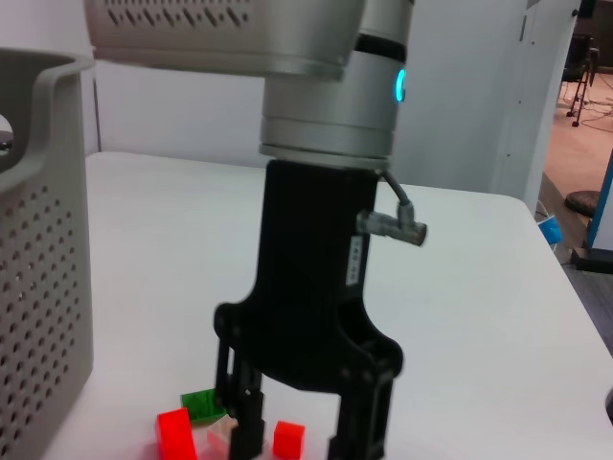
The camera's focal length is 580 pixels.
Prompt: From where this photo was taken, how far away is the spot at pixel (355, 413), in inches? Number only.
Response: 8.4

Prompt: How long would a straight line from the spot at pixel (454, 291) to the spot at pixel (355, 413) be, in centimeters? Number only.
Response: 31.0

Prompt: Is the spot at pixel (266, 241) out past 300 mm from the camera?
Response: No

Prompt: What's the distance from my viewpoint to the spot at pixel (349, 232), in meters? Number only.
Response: 0.209

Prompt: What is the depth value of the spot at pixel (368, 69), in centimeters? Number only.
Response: 19.8

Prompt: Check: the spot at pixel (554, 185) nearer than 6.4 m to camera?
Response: Yes

